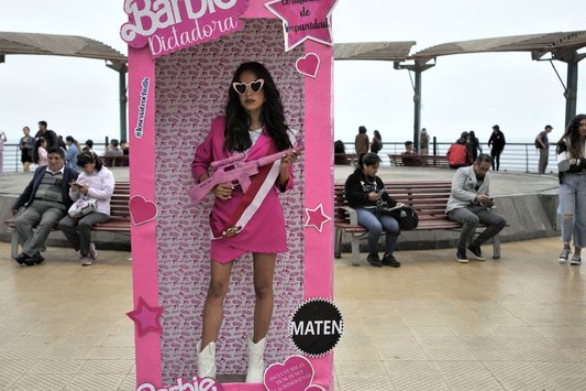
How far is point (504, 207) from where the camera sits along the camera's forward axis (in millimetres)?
10891

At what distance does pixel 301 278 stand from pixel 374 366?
118 centimetres

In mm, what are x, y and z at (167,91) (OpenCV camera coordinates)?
(-696, -574, 4289)

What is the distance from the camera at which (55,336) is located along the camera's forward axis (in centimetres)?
600

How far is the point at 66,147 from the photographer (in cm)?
2124

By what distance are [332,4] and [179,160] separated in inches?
47.7

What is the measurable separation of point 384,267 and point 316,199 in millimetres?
5104

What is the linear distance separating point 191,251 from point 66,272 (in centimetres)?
476

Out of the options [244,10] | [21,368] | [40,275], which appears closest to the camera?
[244,10]

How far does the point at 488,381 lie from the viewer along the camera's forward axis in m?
4.89

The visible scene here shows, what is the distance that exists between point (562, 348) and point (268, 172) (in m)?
2.94

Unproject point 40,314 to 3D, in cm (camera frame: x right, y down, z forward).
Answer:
(-220, 103, 671)

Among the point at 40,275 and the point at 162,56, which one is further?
the point at 40,275

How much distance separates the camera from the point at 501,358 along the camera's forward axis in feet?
17.7

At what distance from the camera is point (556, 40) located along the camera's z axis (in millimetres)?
22000

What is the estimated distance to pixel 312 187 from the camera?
396cm

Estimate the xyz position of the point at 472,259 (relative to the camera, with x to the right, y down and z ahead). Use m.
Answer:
(2.22, 0.79, 9.51)

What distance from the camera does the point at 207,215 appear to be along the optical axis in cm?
435

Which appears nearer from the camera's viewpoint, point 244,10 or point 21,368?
point 244,10

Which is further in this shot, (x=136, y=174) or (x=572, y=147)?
(x=572, y=147)

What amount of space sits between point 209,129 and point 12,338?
9.09 feet

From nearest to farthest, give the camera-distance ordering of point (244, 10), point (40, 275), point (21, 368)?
point (244, 10) < point (21, 368) < point (40, 275)

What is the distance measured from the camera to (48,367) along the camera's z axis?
5.21m
